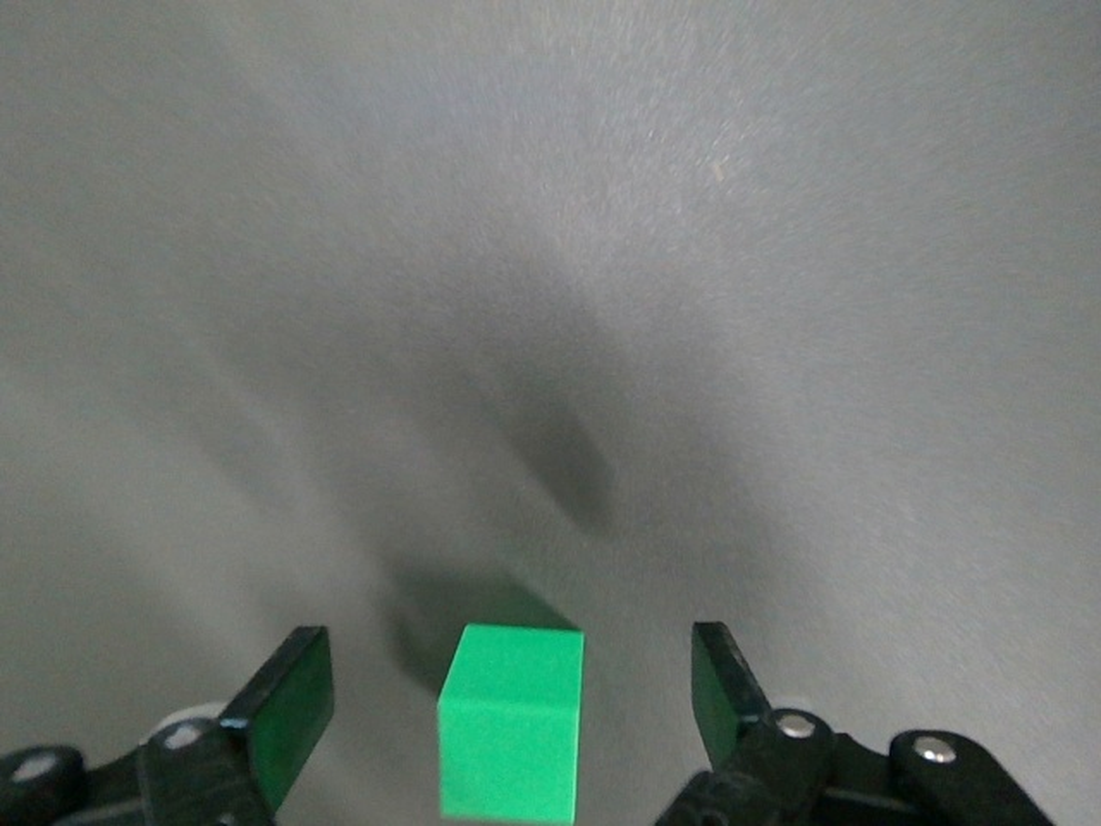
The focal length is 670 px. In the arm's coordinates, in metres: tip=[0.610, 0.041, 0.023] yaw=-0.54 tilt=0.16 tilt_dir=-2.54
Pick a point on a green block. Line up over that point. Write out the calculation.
Green block: pixel (510, 701)
Where the gripper would land: (514, 672)
Offset right in the picture ≈ 0.001 m
Offset up in the picture ≈ -0.003 m
Picture right, in the arm's axes = (cos(yaw), sin(yaw)) = (cos(-0.54), sin(-0.54)) = (0.858, -0.514)
Picture up, in the arm's axes = (-sin(yaw), cos(yaw)) = (0.514, 0.858)
Move = offset right × picture right + offset up × picture up = 0.001 × (0.858, -0.514) + (-0.003) × (0.514, 0.858) = (-0.001, -0.003) m
Target = tip + move = (0.610, 0.041) + (-0.001, -0.003) = (0.609, 0.038) m
Length of the move = √((-0.001)² + (-0.003)²) = 0.003 m
Already lined up (within 0.02 m)? 0.003 < 0.02, so yes
